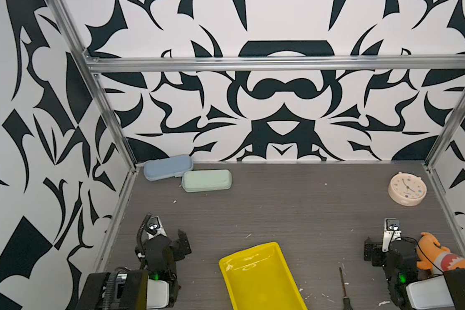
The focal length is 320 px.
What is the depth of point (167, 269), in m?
0.741
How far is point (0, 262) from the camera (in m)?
0.657
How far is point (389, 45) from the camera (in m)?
0.934
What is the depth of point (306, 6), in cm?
84.7
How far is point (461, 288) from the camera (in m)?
0.503
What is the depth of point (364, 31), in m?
0.893
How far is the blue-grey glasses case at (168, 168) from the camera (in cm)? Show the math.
Real span: about 17.8 cm
Opposite edges: (144, 171), (192, 164)
Span in the image = sqrt((192 - 144)^2 + (171 - 164)^2) = 49 px
Depth = focal length * real span / span in the image = 320 * 17.8 / 49 = 116.2 cm
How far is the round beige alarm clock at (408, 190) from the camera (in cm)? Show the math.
Real span: about 13.6 cm
Opposite edges: (388, 186), (427, 193)
Span in the image = sqrt((427 - 388)^2 + (193 - 186)^2) = 40 px
Depth = focal length * real span / span in the image = 320 * 13.6 / 40 = 108.8 cm
